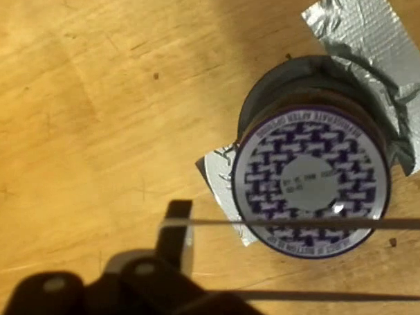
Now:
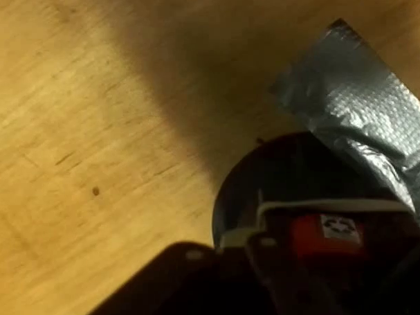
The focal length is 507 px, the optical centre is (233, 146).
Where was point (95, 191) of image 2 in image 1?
[156, 76]
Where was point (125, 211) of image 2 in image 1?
[174, 96]
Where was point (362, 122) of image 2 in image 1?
[370, 54]
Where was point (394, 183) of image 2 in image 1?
[387, 108]
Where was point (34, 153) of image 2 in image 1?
[117, 38]
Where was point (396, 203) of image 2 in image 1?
on the gripper
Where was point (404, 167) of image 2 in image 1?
[396, 97]
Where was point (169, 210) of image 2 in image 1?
[208, 102]
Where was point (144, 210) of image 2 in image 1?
[188, 98]
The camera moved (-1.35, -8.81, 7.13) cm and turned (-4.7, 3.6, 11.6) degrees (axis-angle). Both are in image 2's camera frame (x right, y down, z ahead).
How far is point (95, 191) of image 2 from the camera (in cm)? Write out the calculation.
Match in image 1: (156, 76)
Lens distortion: small
With the camera's turn undone = (156, 76) rotated by (4.7, -3.6, -11.6) degrees = (105, 53)
Disparity in y = 53 − 191 = -138 px
Pixels from centre = 53 − 146 = -93 px
Depth = (focal length × move down − pixels from centre × move ahead) / disparity = (507 × (-8.81) − (-93) × 7.13) / (-138) = (-4466.67 − (-663.09)) / (-138) = -3803.58 / (-138) = 27.6 cm
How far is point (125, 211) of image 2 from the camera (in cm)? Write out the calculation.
Match in image 1: (174, 96)
Lens distortion: small
With the camera's turn undone = (174, 96) rotated by (4.7, -3.6, -11.6) degrees = (128, 70)
Disparity in y = 70 − 211 = -141 px
Pixels from centre = 70 − 146 = -76 px
Depth = (focal length × move down − pixels from centre × move ahead) / disparity = (507 × (-8.81) − (-76) × 7.13) / (-141) = (-4466.67 − (-541.88)) / (-141) = -3924.79 / (-141) = 27.8 cm
